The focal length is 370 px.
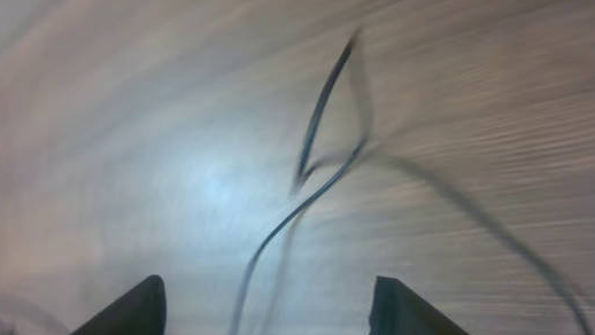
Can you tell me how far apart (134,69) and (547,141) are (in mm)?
407

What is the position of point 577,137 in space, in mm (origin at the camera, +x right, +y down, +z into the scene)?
(165, -18, 229)

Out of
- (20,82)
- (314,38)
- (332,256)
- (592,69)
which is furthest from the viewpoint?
(20,82)

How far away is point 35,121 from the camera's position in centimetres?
53.0

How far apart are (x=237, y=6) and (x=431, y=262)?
28.6 cm

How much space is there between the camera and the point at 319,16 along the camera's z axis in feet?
1.03

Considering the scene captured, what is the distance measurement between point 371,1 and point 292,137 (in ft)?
0.41

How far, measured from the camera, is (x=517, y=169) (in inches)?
9.50

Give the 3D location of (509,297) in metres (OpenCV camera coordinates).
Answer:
(0.131, 0.081, 0.239)

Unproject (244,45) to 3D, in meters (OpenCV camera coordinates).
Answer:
(-0.052, -0.117, 0.351)

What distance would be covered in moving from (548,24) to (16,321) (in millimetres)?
701

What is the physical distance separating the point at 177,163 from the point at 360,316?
0.23 m

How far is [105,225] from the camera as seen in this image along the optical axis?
1.420 feet

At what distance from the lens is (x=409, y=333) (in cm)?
7.6

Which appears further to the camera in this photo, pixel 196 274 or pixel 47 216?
pixel 47 216

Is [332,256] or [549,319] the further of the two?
[332,256]

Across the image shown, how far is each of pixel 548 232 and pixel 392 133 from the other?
0.372 feet

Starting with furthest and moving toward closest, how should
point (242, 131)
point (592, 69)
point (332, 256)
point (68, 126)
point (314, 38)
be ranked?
1. point (68, 126)
2. point (242, 131)
3. point (314, 38)
4. point (332, 256)
5. point (592, 69)

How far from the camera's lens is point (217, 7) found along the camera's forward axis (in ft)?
1.22

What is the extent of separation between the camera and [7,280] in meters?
0.54

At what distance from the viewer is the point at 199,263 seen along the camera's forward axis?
0.36m

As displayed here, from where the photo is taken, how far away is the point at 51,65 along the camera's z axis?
1.706 feet

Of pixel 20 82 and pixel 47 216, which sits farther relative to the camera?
pixel 20 82
